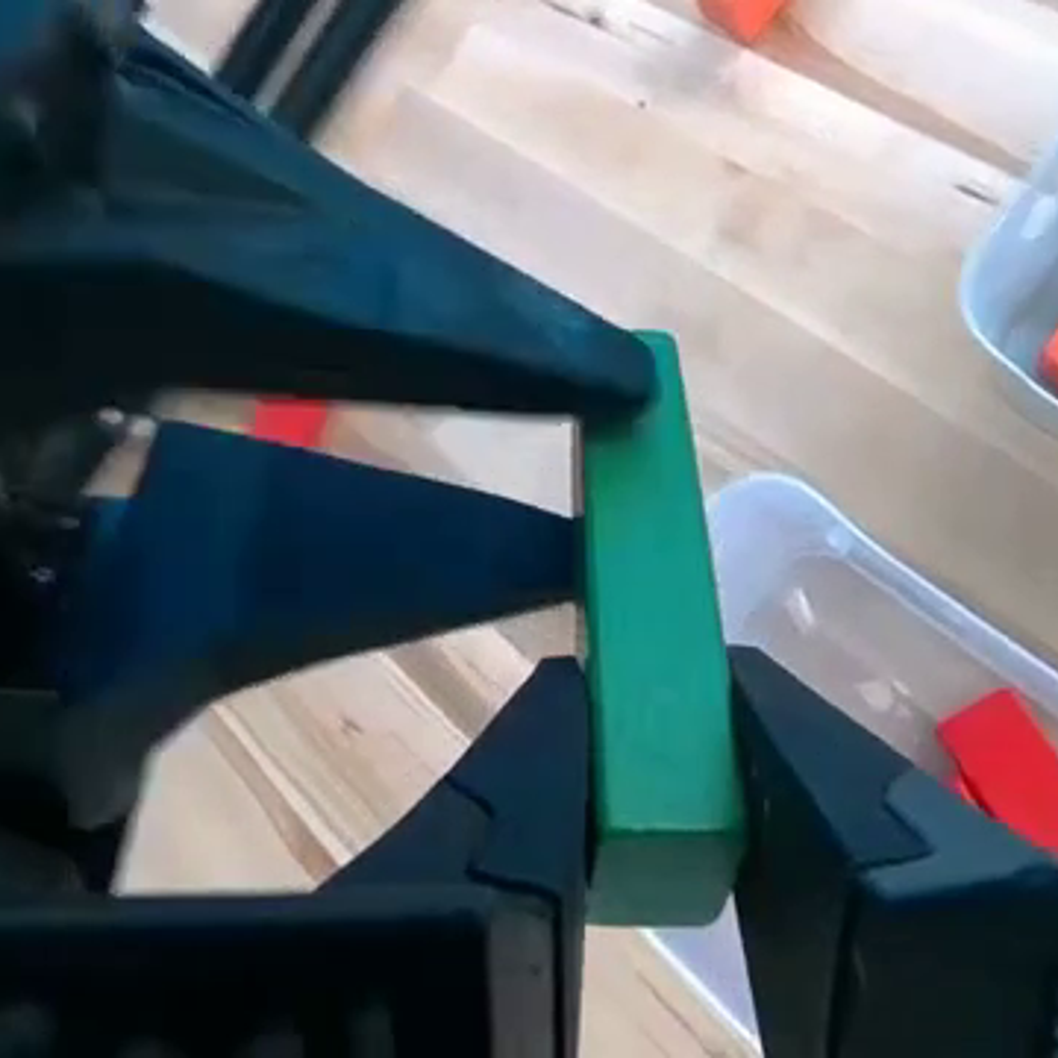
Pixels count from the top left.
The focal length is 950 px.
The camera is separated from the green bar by 4.0 in.
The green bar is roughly 0.6 in across.
